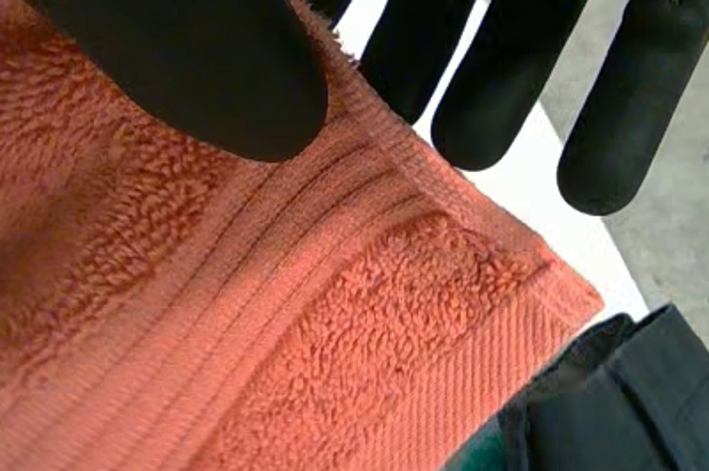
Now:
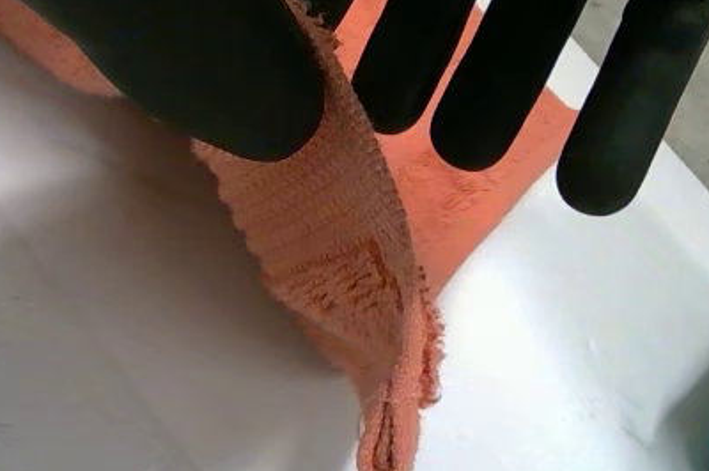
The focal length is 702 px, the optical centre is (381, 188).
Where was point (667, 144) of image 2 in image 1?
hidden
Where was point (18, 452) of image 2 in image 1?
out of view
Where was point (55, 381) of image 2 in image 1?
out of view
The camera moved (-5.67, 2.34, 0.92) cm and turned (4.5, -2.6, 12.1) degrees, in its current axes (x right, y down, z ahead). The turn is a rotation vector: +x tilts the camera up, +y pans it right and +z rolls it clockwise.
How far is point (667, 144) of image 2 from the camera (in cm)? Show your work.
Same point in image 1: hidden, so can't triangulate
Depth by eye ≈ 59.9 cm
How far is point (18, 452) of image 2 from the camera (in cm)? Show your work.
Same point in image 1: out of view, so can't triangulate
Depth by eye ≈ 12.7 cm
